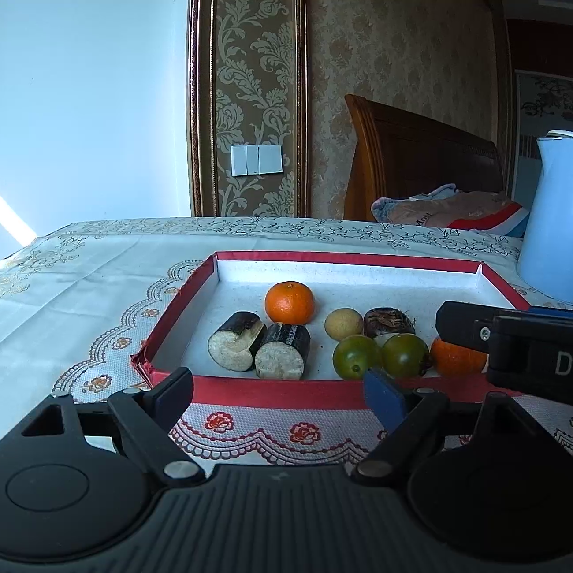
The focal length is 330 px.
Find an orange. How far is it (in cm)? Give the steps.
Position in the image: (288, 301)
Endpoints: (264, 303), (314, 303)
Apparent size = 314 − 264 = 50 px
Actual size ≈ 4.2 cm
Depth = focal length × actual size / apparent size = 330 × 4.2 / 50 = 27.7 cm
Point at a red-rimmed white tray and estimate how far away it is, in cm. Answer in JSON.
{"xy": [232, 281], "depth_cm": 36.2}
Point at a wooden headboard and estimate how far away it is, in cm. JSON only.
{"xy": [406, 154], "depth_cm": 125.7}
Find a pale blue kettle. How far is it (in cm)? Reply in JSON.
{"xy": [558, 265], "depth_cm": 32.8}
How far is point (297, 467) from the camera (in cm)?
6.0
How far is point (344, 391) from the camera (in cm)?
18.2
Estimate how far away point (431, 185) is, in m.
1.413
